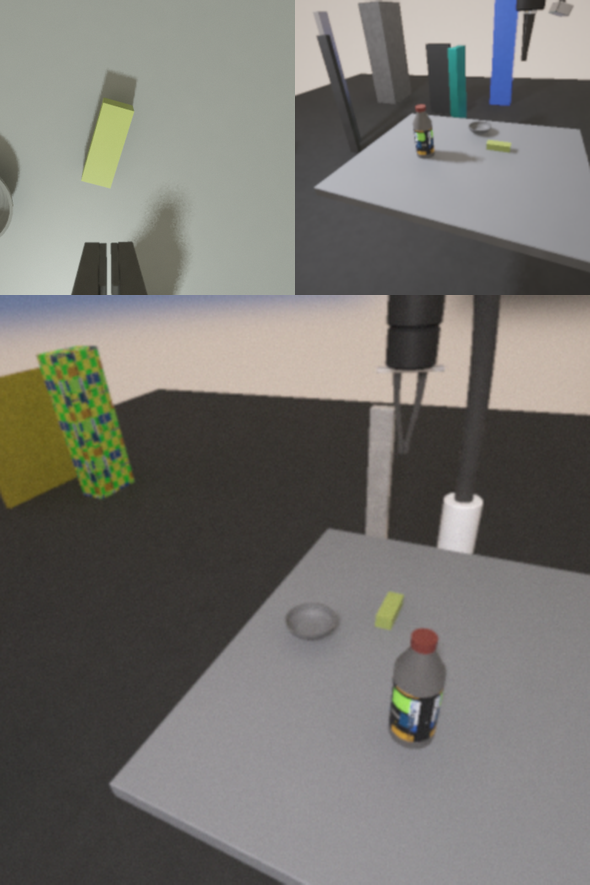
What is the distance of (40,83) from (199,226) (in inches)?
8.39

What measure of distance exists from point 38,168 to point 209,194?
6.74 inches

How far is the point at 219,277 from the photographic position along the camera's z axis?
1.493ft

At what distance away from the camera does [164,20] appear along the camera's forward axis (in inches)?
14.38

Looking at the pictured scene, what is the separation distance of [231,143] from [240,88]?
5.4 centimetres

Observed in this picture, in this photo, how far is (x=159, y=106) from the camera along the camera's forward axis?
389 mm

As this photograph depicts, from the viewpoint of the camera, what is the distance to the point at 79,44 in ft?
1.198

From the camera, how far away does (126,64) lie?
0.374m

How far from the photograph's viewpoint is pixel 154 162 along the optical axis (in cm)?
40.7

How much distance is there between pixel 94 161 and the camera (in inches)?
14.80

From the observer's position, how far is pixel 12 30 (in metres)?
0.356

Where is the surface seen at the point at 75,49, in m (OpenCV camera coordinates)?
(-0.063, -0.087, 0.366)

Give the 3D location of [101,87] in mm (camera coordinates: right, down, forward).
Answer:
(-42, -55, 379)

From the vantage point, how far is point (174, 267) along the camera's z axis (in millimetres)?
447

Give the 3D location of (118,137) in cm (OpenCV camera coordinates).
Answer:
(-2.6, -0.9, 37.1)

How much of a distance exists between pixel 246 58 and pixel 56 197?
0.729 ft
